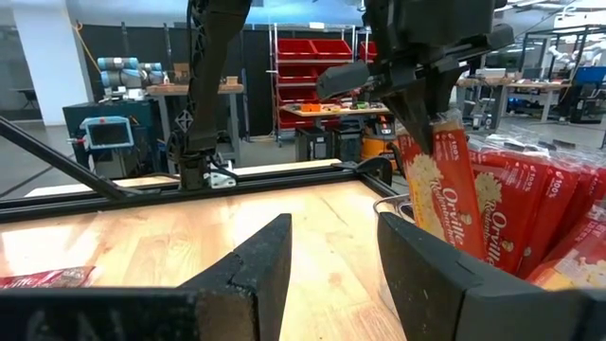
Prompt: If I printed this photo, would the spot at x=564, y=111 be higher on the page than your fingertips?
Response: yes

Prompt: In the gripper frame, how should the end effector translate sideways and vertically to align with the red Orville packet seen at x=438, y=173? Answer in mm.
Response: 120 millimetres to the right, then 50 millimetres down

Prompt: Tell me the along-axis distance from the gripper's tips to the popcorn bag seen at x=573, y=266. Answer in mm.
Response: 92 millimetres

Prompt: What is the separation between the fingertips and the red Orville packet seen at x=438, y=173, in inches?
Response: 8.8 inches

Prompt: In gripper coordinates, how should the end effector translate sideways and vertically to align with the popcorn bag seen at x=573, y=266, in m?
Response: 0.190 metres to the right, then 0.090 metres down

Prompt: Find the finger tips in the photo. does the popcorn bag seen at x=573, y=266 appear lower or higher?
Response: lower

